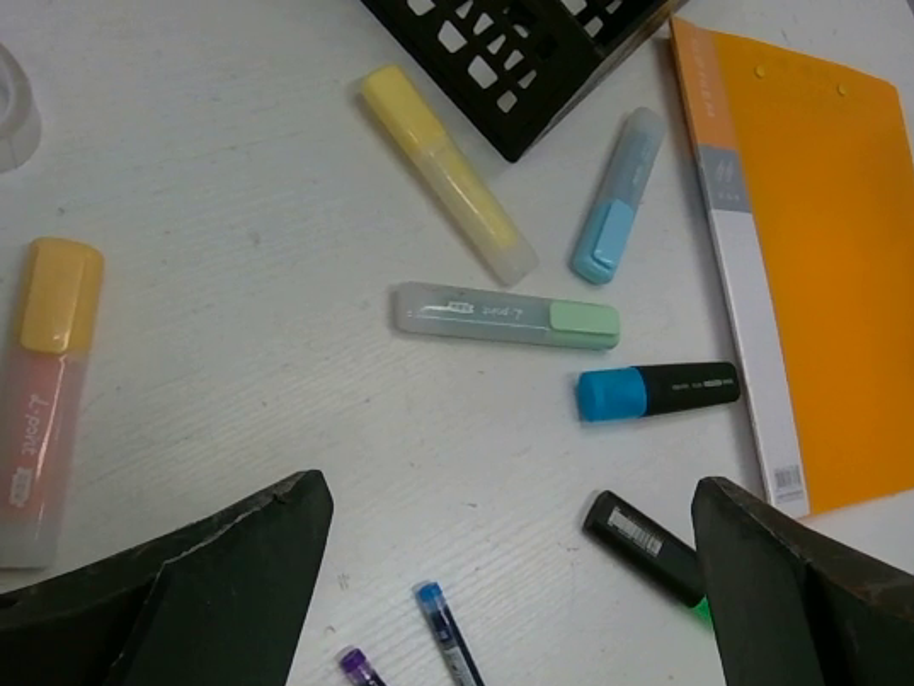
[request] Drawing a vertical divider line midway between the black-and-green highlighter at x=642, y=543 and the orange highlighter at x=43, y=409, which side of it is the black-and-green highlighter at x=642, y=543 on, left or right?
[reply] right
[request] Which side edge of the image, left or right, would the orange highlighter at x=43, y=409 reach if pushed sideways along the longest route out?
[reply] right
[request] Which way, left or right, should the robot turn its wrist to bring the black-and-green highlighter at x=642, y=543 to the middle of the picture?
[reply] right
